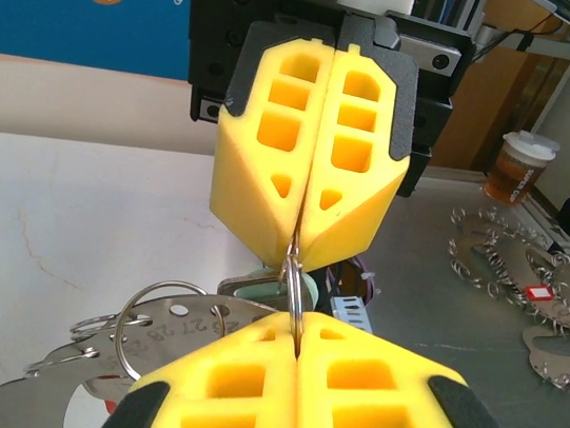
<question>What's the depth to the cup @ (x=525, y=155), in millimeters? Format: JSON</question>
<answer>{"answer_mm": 765}</answer>
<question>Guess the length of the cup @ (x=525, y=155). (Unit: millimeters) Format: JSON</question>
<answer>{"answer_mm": 143}</answer>
